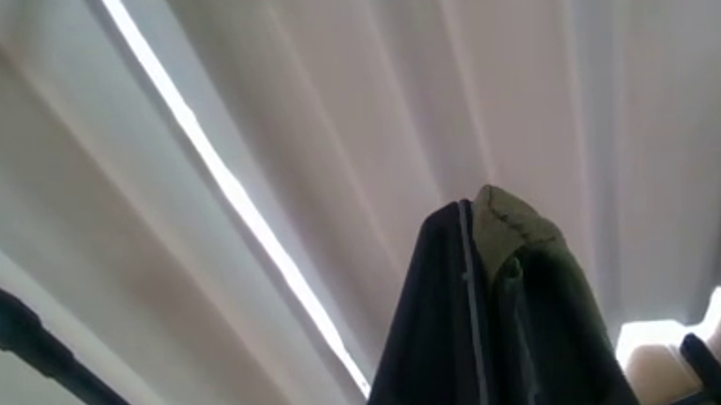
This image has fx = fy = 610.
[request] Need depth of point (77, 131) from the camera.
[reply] 65.7 centimetres
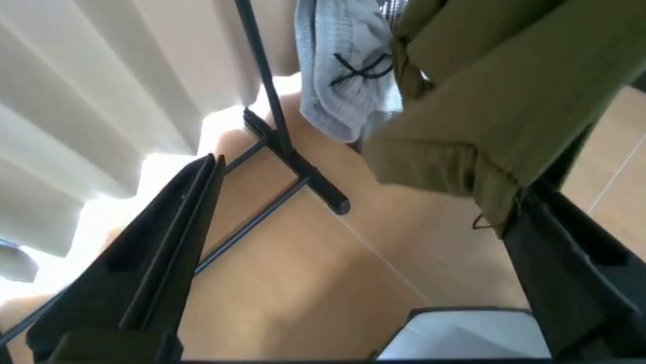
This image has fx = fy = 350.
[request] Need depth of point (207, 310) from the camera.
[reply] 75.0 centimetres
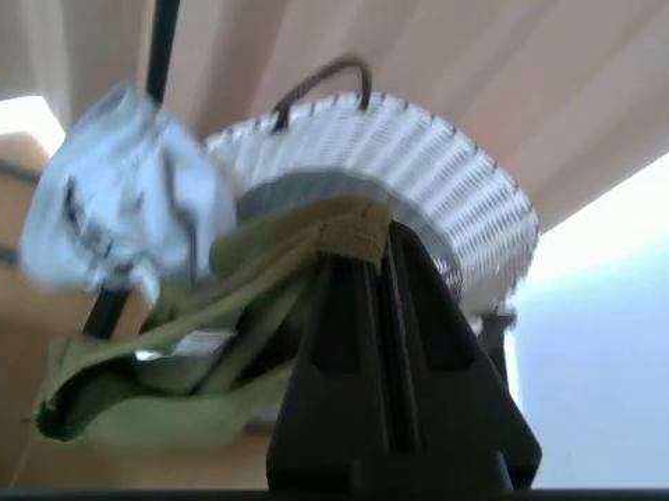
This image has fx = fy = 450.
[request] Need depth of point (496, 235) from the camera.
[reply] 69.9 centimetres
